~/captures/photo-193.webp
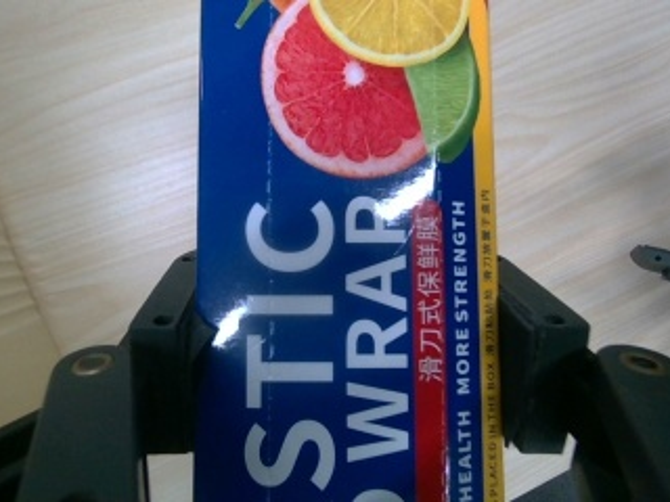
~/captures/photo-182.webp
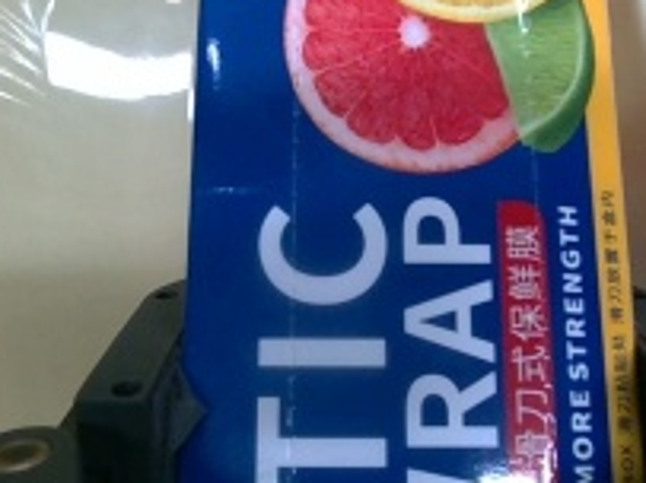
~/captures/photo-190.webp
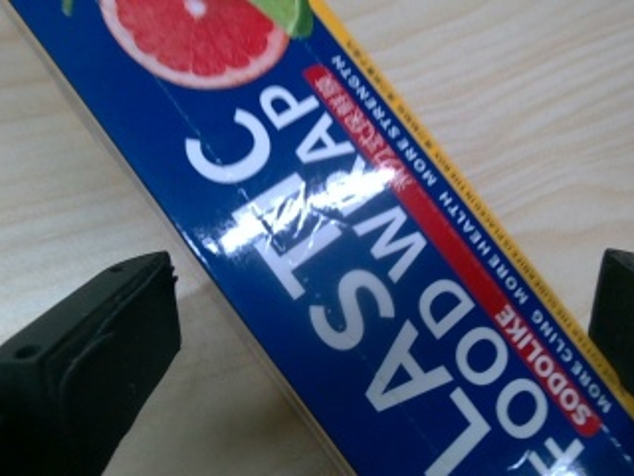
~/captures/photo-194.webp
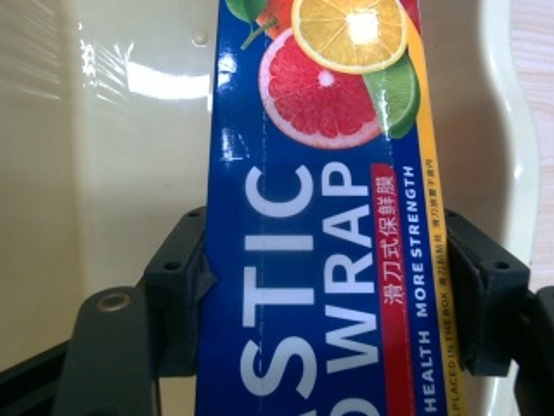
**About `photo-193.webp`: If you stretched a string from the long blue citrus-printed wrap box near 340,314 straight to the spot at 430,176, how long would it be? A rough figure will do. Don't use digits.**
three centimetres

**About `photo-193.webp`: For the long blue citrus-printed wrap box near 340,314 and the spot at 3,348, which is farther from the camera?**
the spot at 3,348

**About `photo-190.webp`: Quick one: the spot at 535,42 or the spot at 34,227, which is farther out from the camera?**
the spot at 535,42

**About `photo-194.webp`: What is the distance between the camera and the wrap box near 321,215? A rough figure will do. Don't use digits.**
eight centimetres

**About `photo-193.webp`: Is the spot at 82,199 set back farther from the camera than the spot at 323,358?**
yes

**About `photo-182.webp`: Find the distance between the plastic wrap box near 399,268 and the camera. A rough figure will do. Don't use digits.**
eight centimetres

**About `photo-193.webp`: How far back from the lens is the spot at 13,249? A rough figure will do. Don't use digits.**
twenty-five centimetres

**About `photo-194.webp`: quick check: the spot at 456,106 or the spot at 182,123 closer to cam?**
the spot at 456,106

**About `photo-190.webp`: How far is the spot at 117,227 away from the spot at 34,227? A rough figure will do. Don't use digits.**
two centimetres

